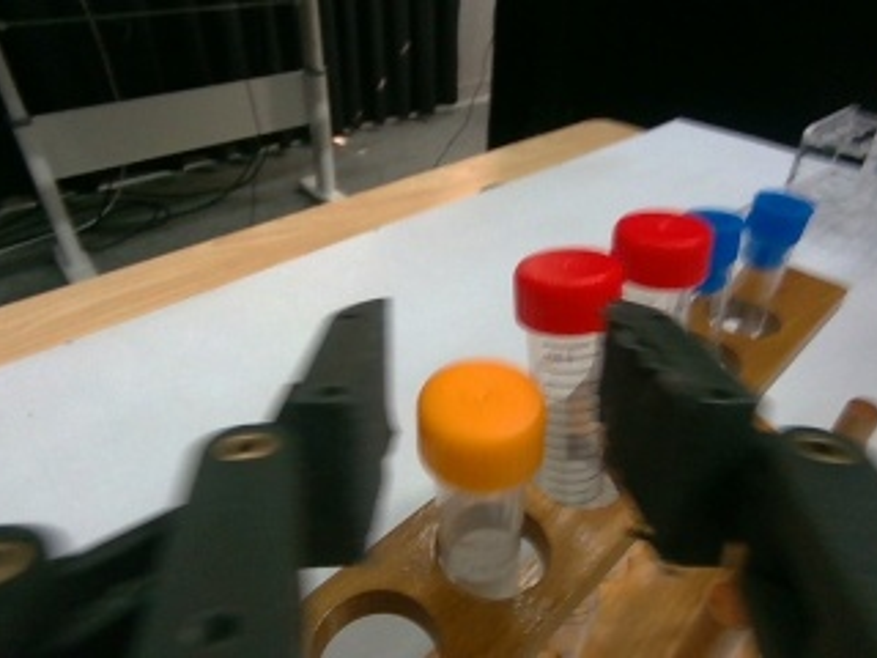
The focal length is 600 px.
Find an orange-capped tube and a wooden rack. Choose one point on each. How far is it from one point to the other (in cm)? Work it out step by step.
Orange-capped tube: pixel (480, 475), depth ~ 10.0 cm
Wooden rack: pixel (626, 546), depth ~ 12.8 cm
Offset across the image ~ 4.0 cm
Depth offset = 12.8 - 10.0 = 2.8 cm
Distance = sqrt(offset across the image**2 + depth offset**2) = sqrt(4.0**2 + 2.8**2) = 4.9 cm
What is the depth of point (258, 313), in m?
0.333
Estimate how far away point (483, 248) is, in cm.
39.9
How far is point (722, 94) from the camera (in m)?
1.116
